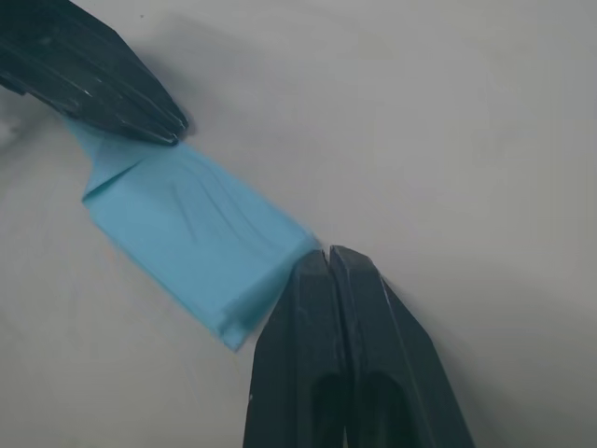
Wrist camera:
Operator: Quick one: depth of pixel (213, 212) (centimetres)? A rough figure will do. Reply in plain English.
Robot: From the lens, pixel (213, 212) is about 11 cm away.
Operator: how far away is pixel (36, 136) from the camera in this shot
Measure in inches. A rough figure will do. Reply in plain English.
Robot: From the lens, pixel (36, 136) is about 6 in away.
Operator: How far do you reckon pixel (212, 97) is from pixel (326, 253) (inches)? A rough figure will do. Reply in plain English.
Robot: The estimated distance from pixel (326, 253) to pixel (212, 97) is 3 in.
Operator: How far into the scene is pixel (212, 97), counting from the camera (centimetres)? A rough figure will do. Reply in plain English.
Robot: Along the camera's viewing axis, pixel (212, 97) is 14 cm out.
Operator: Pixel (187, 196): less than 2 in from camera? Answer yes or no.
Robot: No
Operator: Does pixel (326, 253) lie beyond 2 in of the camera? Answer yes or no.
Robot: Yes
